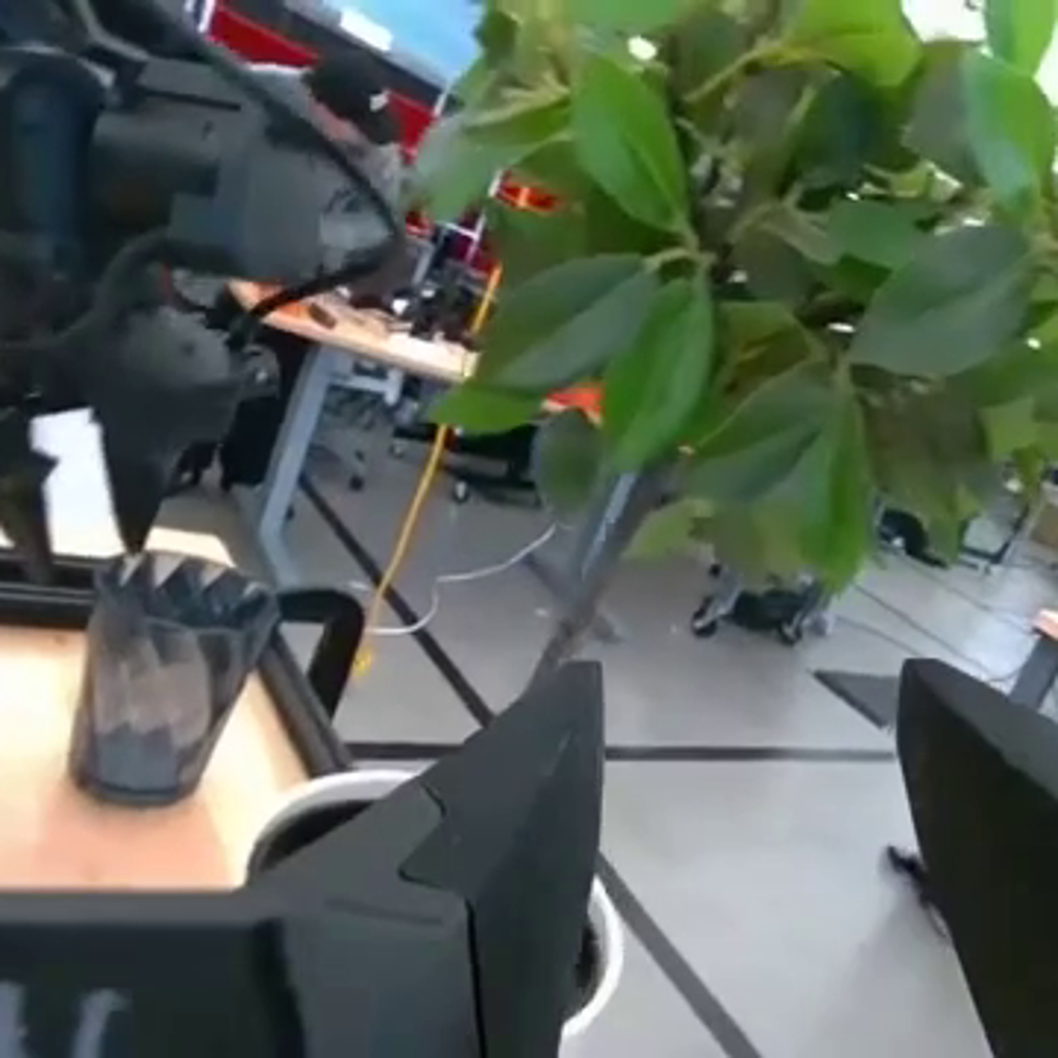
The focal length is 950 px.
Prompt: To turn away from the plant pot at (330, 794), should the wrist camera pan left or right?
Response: right

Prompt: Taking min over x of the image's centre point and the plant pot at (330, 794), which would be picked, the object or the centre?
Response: the object

